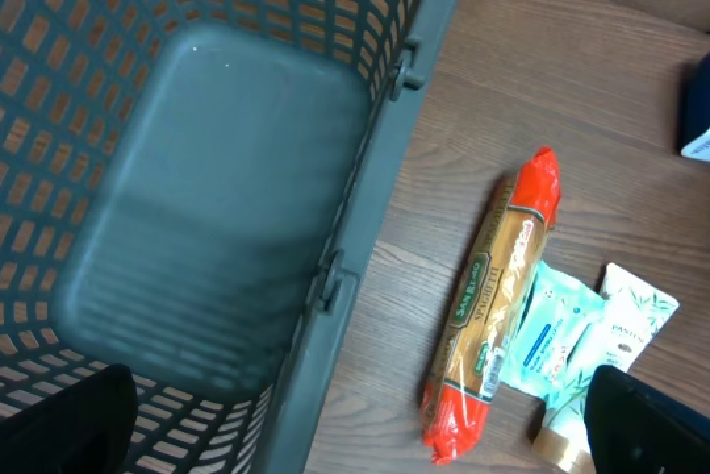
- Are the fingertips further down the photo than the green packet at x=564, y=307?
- Yes.
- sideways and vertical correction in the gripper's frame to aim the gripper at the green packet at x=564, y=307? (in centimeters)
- The gripper should go 21 cm to the right and 18 cm down.
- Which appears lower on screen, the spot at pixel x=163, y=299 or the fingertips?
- The fingertips are lower in the picture.
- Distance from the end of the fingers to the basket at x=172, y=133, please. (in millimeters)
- 419 mm.
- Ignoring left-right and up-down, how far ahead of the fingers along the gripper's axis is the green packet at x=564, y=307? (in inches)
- That'd be 11 in.
